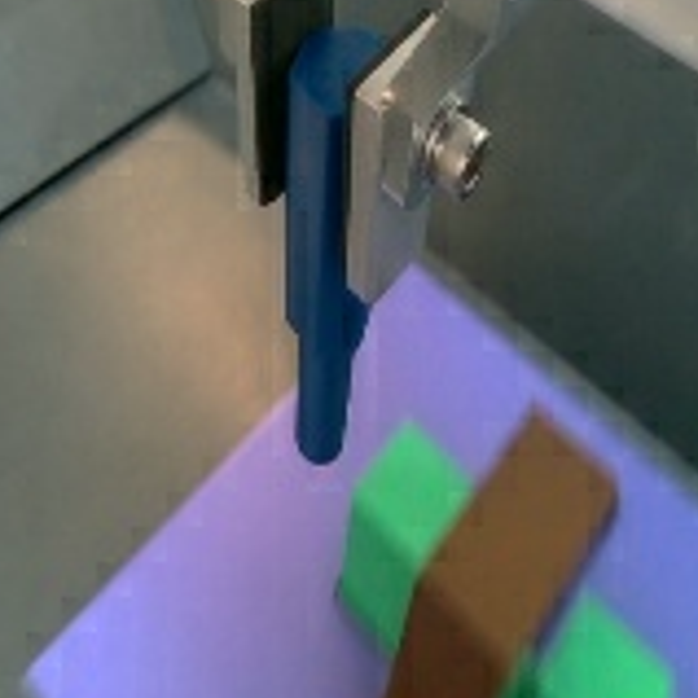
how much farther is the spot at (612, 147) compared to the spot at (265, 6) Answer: 236 millimetres more distance.
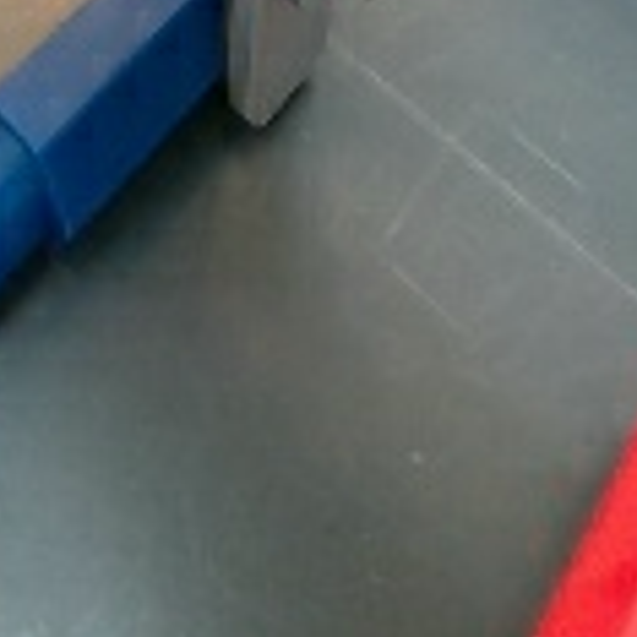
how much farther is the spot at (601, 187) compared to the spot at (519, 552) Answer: 27 millimetres more distance.
